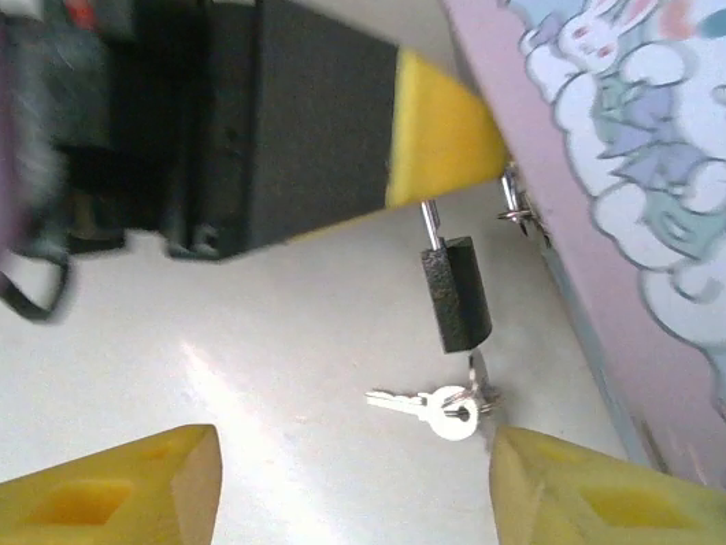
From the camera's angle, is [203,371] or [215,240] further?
[203,371]

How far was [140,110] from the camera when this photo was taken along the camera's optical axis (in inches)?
4.26

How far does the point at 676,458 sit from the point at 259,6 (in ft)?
0.406

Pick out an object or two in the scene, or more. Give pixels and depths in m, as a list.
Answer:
- key (432, 406): 0.186 m
- padlock (456, 293): 0.150 m
- tin (680, 206): 0.100 m
- pale table (256, 385): 0.206 m

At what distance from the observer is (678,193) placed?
10.0 centimetres

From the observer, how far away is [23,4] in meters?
0.276

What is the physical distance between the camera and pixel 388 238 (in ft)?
0.652

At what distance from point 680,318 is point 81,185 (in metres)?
0.118

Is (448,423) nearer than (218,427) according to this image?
Yes

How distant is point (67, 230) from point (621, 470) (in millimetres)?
104

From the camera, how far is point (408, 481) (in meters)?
0.184

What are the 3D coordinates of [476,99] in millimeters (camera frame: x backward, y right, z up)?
(-131, 28, 42)

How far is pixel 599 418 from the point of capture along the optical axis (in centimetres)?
17.0

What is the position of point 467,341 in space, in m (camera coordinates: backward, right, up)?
(-0.152, 0.029, -0.019)

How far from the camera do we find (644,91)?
0.103 m

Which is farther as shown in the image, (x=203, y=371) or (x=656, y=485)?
(x=203, y=371)

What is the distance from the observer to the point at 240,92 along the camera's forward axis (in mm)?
123

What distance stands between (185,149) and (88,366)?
0.149m
